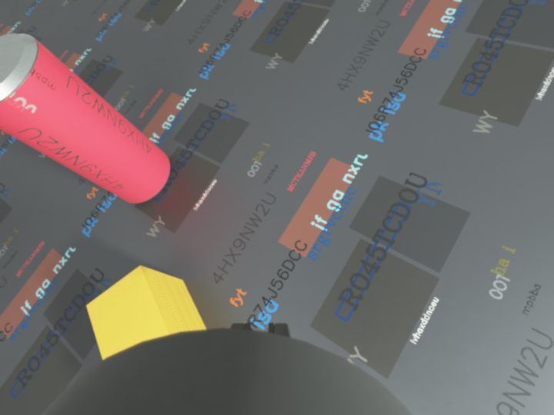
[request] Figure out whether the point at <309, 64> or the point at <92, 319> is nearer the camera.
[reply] point at <92, 319>
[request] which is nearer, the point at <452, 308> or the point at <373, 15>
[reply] point at <452, 308>
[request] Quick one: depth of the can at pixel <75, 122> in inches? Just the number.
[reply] 8.1
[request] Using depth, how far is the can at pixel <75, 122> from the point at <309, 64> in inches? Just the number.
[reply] 7.5
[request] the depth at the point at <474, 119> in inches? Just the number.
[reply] 9.2
